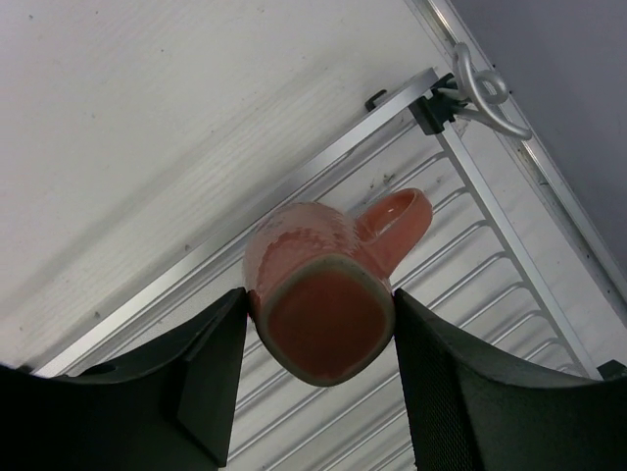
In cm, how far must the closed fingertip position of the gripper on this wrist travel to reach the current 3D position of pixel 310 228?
2.4

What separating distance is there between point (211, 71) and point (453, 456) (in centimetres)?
23.5

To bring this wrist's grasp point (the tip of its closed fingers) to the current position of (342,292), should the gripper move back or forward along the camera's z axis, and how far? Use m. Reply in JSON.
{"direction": "back", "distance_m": 0.021}

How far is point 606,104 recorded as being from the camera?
0.246 metres

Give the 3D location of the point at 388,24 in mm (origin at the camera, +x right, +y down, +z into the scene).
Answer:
(43, -139, 244)

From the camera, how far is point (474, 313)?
28.6 cm

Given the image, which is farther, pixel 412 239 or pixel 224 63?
pixel 224 63

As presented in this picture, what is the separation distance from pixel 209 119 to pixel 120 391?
20.7cm

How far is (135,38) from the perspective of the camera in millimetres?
227

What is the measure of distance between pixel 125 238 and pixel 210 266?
0.183 ft

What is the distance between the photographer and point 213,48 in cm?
23.3

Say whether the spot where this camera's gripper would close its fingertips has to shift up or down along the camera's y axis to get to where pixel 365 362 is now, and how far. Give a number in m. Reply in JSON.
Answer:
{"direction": "down", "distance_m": 0.024}

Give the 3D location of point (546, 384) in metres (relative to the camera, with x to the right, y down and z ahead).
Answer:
(0.038, 0.024, 0.064)

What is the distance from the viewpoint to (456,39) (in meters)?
0.274

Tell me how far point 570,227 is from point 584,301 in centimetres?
6.1

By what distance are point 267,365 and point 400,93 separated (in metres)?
0.201

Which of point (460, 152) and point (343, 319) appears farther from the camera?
point (460, 152)

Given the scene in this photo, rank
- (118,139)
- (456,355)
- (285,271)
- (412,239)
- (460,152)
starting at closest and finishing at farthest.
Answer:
(456,355)
(285,271)
(412,239)
(460,152)
(118,139)

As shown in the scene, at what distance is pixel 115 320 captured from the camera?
15.6cm

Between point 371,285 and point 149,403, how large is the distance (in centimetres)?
7.8

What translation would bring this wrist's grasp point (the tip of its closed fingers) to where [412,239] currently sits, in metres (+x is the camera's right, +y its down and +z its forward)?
(0.039, -0.019, 0.010)

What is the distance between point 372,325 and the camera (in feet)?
0.433

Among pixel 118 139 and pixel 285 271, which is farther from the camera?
pixel 118 139

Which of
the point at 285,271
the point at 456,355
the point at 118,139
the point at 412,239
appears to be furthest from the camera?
the point at 118,139

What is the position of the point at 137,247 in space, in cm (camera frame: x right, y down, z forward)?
(-11.9, 0.4, 24.8)

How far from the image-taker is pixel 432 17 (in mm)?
270

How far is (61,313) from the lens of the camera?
0.249 metres
